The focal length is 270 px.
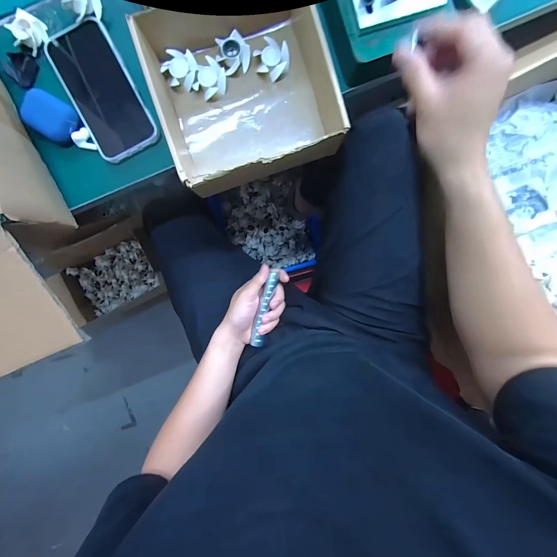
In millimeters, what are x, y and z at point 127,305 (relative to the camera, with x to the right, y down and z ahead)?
(-595, 105, 1048)

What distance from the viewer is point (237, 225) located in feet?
3.136

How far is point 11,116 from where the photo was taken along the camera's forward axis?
32.3 centimetres

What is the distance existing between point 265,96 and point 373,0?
0.504 ft

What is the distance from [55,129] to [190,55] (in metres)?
0.200

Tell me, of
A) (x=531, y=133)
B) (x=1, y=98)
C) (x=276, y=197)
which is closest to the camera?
(x=1, y=98)

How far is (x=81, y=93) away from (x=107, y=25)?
96mm

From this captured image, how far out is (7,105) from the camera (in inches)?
12.89

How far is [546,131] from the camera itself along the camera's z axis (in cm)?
48.3

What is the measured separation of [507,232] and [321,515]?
0.316m

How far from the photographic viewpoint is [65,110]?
34.5 cm

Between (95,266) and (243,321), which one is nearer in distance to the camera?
(243,321)

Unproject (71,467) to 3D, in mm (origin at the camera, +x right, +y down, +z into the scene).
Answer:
(-983, 894, 1260)

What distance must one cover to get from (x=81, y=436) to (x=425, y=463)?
1.542 meters

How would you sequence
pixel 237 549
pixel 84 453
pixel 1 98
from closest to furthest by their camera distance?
pixel 237 549 < pixel 1 98 < pixel 84 453

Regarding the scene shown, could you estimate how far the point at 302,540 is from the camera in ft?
0.610

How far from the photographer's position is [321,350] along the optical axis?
40.6 centimetres

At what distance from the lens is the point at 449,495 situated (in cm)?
17.8

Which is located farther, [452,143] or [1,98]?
[1,98]

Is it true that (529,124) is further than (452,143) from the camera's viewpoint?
Yes

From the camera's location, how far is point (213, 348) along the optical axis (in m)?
0.437

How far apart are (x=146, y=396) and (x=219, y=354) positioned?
99.1 centimetres

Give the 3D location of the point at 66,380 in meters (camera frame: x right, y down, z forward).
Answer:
(-0.946, 0.456, 1.186)
